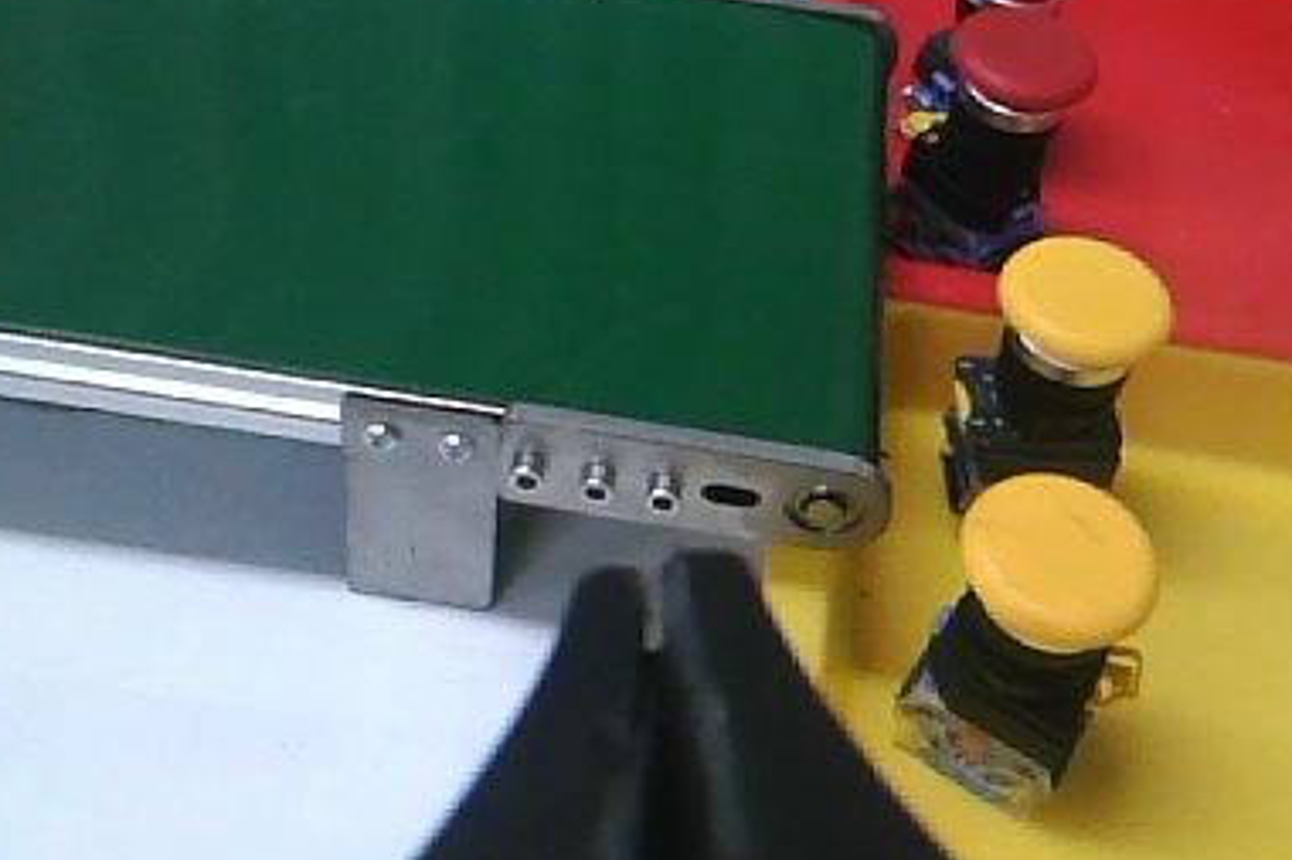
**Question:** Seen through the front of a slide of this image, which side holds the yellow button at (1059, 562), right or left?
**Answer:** right

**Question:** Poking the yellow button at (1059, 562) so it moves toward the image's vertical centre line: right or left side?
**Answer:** right

